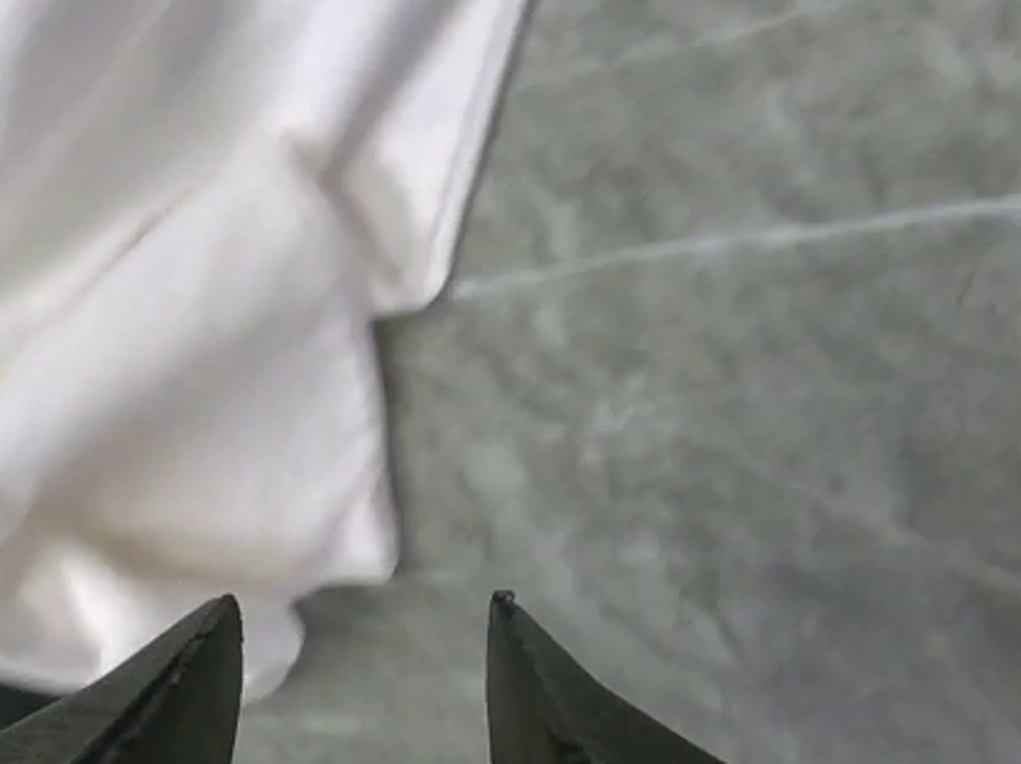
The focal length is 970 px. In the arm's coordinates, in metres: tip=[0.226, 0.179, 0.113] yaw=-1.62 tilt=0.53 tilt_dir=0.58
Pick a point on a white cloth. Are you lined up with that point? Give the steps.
White cloth: pixel (77, 189)
Where the gripper would land: (512, 405)
Gap right in the image ≈ -0.090 m
Gap up in the image ≈ 0.052 m
Image right, in the arm's axes = (cos(yaw), sin(yaw)) = (cos(-1.62), sin(-1.62)) = (-0.049, -0.999)
Image up, in the arm's axes = (-sin(yaw), cos(yaw)) = (0.999, -0.049)
Move = gap right × image right + gap up × image up = -0.090 × (-0.049, -0.999) + 0.052 × (0.999, -0.049) = (0.056, 0.087) m
New position = tip + move = (0.226, 0.179) + (0.056, 0.087) = (0.282, 0.266) m
Length of the move = √(0.056² + 0.087²) = 0.103 m
Lined up (within 0.02 m)? 0.103 ≥ 0.02, so no
